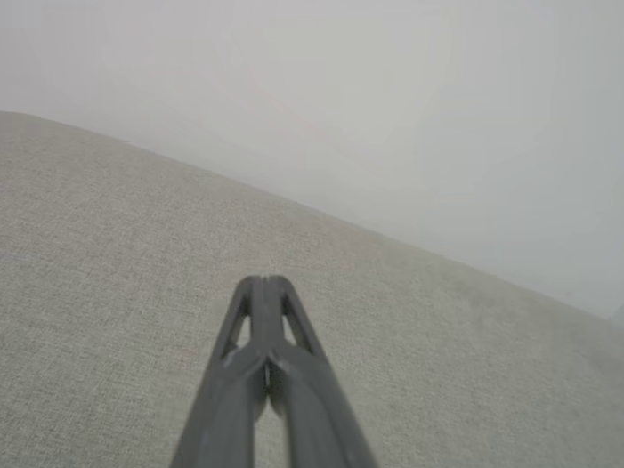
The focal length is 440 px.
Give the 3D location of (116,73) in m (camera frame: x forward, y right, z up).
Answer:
(0.572, -0.272, 0.225)

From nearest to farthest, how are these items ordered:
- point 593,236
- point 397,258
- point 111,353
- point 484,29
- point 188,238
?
point 111,353 → point 188,238 → point 397,258 → point 484,29 → point 593,236

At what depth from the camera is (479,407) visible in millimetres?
301

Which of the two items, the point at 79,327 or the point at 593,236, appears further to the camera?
the point at 593,236

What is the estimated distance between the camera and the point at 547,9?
566mm

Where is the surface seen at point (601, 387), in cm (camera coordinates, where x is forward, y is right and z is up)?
(37.3, 23.4, -12.4)

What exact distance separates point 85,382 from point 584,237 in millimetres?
786

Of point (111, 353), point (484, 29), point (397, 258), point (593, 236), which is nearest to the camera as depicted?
point (111, 353)

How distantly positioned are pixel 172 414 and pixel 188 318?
0.214 ft

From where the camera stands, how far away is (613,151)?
0.681 meters

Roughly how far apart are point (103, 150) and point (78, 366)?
0.290 m

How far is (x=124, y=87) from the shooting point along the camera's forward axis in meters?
0.583

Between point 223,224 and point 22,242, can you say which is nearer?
point 22,242

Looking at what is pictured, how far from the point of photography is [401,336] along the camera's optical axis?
1.091 feet

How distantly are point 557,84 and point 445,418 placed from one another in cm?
53.3

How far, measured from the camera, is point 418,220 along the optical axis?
717mm

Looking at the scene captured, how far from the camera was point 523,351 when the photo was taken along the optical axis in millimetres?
376

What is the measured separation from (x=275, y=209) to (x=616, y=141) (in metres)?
0.551

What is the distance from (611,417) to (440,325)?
0.455 ft

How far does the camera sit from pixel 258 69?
0.583 metres

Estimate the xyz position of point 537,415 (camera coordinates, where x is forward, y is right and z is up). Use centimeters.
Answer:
(31.6, 15.5, -12.5)

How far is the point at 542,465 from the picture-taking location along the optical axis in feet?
0.923

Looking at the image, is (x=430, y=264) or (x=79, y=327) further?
(x=430, y=264)
